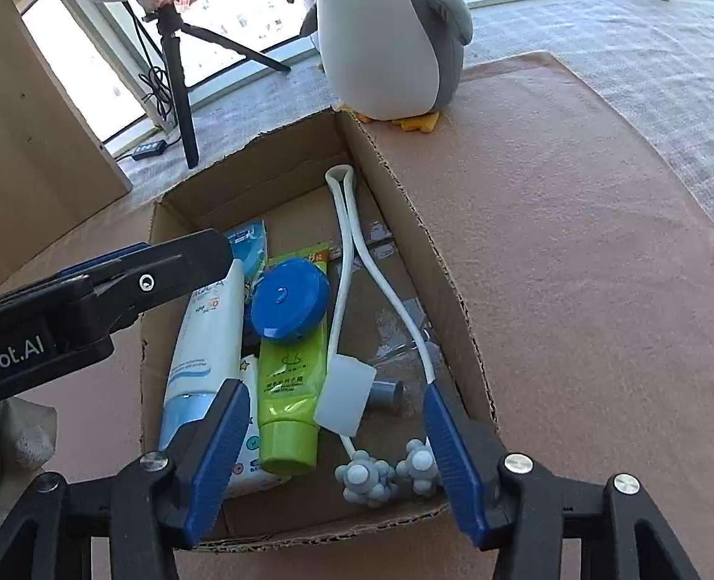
The distance from the camera to point (118, 454) is two hundred forty-six millimetres.
The straight-line distance between point (464, 325) and point (369, 226) is one hundred thirty-four millimetres.
Seen from the camera, of point (589, 371) and point (369, 226) the further one is point (369, 226).
Point (589, 371) and point (638, 268) sit about eighty-one millimetres from each other.
The distance from point (356, 341) to point (118, 454) is two hundred fifteen millimetres.
